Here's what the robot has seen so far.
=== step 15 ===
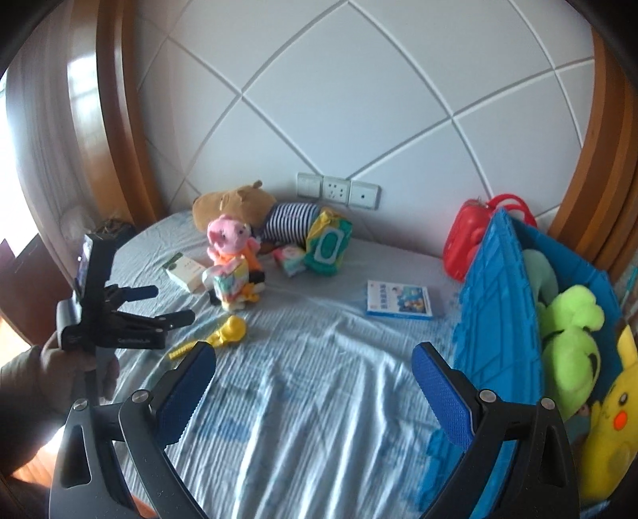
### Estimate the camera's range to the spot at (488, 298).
Approx. 33.4 cm.

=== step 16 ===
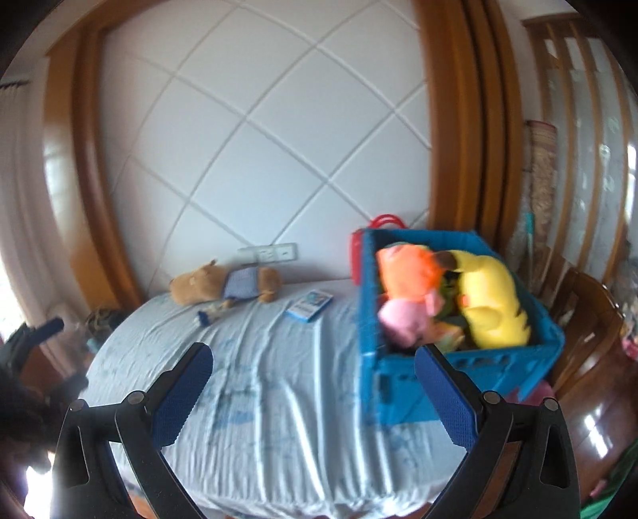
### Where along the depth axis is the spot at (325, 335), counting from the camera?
Approx. 83.8 cm.

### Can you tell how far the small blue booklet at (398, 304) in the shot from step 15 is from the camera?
Approx. 58.4 cm.

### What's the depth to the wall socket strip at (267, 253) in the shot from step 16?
Approx. 110.0 cm.

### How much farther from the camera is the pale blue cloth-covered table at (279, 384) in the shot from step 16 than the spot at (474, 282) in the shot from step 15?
23.9 cm.

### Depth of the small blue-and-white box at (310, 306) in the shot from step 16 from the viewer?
Approx. 97.2 cm.

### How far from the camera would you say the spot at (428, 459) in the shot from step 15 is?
Approx. 33.3 cm.

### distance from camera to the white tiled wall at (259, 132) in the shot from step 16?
Approx. 84.5 cm.

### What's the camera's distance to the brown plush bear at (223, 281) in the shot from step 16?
Approx. 99.7 cm.

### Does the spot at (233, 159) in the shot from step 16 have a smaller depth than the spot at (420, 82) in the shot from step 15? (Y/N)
N.

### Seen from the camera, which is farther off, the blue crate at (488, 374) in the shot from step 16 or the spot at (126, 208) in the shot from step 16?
The spot at (126, 208) in the shot from step 16.

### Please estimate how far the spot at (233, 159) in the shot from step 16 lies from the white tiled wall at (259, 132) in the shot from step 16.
Approx. 15.5 cm.

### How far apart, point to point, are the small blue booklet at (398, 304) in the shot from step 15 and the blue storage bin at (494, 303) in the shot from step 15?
Approx. 29.2 cm.

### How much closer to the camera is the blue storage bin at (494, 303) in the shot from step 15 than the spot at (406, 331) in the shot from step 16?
11.2 cm.

